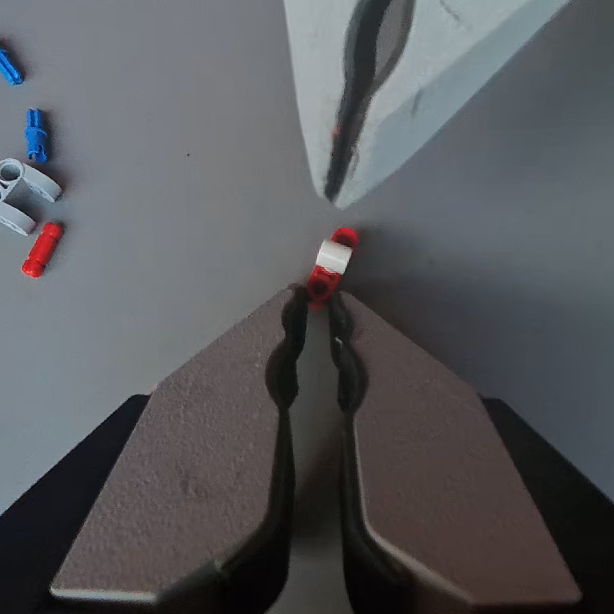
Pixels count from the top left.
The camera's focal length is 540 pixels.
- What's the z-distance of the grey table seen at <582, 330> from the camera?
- about 0.161 meters
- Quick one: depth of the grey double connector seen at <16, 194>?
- about 0.150 meters
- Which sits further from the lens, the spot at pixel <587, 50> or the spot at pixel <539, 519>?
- the spot at pixel <587, 50>
